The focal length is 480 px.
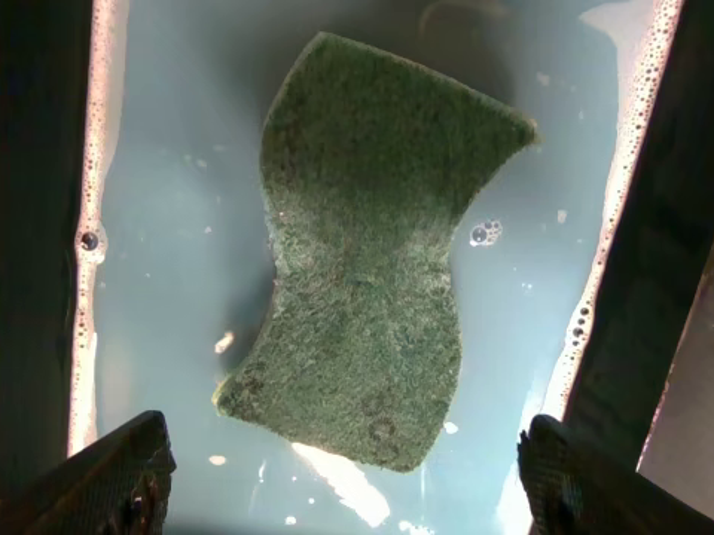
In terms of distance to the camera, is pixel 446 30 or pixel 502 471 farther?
pixel 502 471

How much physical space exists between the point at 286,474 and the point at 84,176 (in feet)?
0.407

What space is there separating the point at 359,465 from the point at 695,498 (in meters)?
0.140

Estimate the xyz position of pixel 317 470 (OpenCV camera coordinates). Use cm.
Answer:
(-1.5, 7.5, 17.8)

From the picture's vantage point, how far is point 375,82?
0.401 ft

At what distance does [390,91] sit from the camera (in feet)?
0.403

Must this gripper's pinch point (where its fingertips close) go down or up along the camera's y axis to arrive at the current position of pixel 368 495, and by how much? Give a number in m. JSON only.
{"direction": "down", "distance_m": 0.052}

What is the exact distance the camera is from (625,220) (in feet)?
0.526

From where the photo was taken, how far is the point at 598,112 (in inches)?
6.08

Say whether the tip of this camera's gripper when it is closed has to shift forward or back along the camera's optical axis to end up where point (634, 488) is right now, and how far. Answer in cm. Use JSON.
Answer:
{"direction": "back", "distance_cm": 2.9}

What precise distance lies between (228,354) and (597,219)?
0.435ft

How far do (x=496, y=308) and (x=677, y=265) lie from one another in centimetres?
5.5

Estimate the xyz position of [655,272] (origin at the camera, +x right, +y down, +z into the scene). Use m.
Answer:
(0.091, 0.002, 0.149)

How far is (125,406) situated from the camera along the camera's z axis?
16.7 centimetres

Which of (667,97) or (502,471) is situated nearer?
(667,97)

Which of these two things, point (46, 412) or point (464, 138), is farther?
point (46, 412)

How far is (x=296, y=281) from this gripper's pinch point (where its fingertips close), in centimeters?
5.6

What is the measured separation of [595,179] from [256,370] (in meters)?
0.124

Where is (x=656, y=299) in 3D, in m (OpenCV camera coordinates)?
(0.091, 0.010, 0.148)

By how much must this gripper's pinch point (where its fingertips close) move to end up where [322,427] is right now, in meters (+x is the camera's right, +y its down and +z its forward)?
(-0.008, 0.014, 0.048)

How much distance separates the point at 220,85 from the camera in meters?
0.146

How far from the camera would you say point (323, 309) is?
0.140 m

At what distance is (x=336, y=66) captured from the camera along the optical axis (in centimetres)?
12.1

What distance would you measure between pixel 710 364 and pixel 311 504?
159 millimetres

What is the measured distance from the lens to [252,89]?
14.7 centimetres
